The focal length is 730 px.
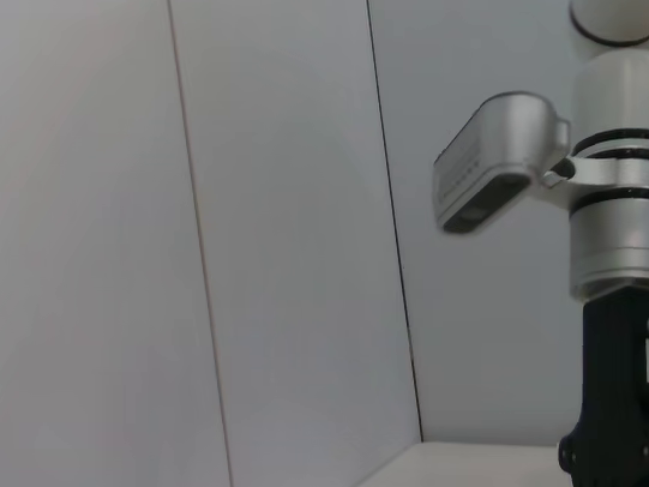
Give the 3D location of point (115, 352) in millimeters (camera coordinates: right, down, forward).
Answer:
(-154, 80, 539)

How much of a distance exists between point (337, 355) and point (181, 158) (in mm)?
298

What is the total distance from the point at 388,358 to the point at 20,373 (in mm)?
512

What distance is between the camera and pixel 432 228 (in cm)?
93.4

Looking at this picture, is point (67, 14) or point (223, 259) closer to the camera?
point (67, 14)

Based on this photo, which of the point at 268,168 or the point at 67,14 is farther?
the point at 268,168

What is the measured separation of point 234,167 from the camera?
68.4 centimetres

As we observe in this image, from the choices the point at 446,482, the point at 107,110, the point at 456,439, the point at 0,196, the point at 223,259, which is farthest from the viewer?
the point at 456,439

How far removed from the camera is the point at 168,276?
0.593 m

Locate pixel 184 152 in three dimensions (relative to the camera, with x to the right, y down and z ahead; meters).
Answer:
(-0.120, -0.078, 0.627)

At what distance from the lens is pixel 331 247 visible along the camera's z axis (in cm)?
81.5

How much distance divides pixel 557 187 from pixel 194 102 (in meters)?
0.348

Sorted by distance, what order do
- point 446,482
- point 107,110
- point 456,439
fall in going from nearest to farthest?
point 107,110 → point 446,482 → point 456,439

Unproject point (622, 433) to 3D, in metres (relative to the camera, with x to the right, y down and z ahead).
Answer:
(0.155, 0.099, 0.384)

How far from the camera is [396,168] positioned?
949 mm

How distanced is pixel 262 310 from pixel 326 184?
193mm

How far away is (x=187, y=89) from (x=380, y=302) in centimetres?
38.3

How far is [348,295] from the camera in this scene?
2.736 ft

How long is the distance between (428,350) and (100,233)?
52.3cm

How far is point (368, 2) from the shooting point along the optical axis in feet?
3.125

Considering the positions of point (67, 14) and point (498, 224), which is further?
point (498, 224)

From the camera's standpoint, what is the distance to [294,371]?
0.728 m

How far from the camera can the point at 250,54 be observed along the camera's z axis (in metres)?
0.725
